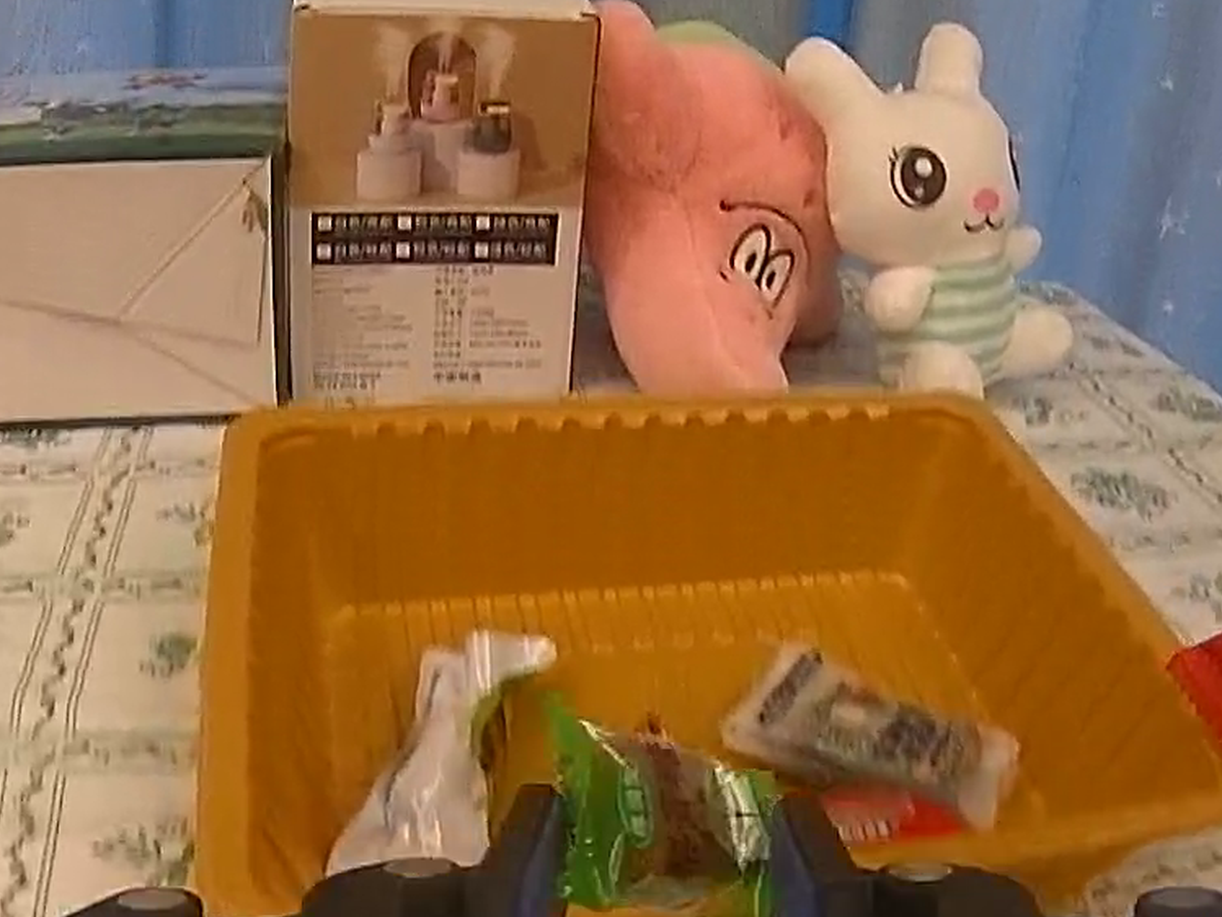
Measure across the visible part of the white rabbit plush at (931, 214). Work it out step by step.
True span ≈ 15.3 cm
Edge pixels: (892, 88), (985, 383)
Apparent span = √((985 - 892)² + (383 - 88)²) = 309 px
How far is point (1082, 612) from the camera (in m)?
0.373
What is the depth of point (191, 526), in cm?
44.9
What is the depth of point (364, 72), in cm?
48.1
